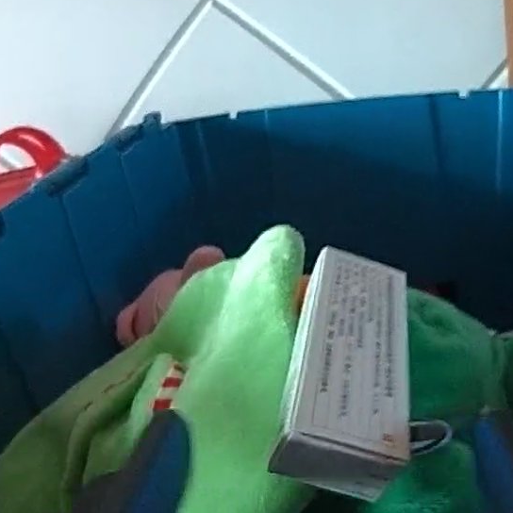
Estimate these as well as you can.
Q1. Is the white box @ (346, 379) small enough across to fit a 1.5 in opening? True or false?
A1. True.

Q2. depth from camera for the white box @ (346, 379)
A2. 12.4 cm.

